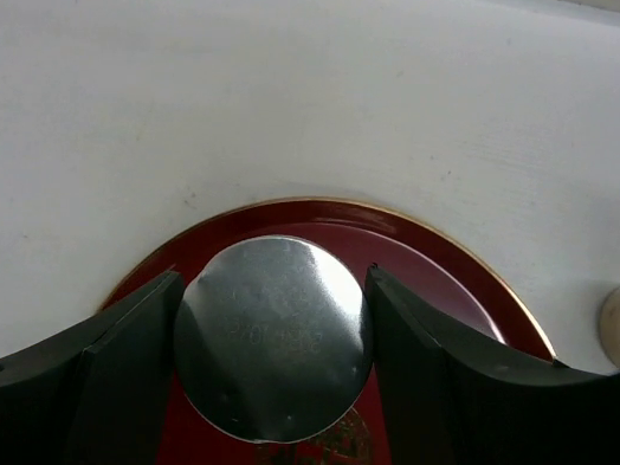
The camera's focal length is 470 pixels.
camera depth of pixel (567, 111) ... 0.35 meters
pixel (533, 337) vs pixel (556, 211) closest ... pixel (533, 337)
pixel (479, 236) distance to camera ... 0.32 meters
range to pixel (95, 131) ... 0.32 meters
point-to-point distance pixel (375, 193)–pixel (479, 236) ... 0.08 meters
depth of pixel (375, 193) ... 0.33 meters
